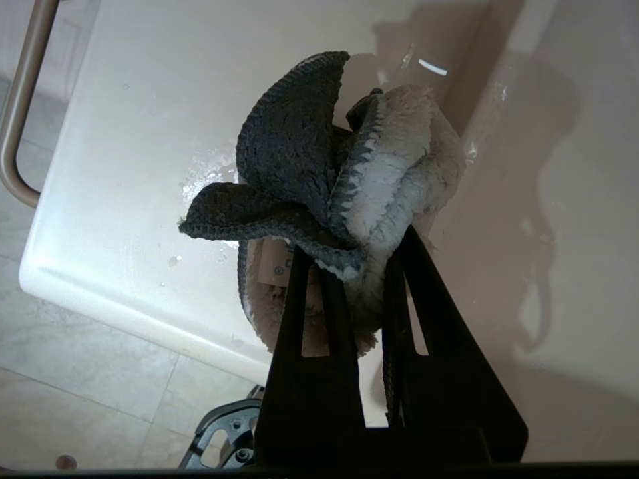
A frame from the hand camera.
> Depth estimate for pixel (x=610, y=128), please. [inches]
Roughly 12.6 in.
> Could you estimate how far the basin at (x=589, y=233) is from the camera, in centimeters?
It's 33.6 cm away.
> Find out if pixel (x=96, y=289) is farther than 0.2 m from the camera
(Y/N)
Y
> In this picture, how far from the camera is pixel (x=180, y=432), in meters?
Looks like 1.246 m.
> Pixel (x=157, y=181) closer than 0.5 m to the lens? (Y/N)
Y
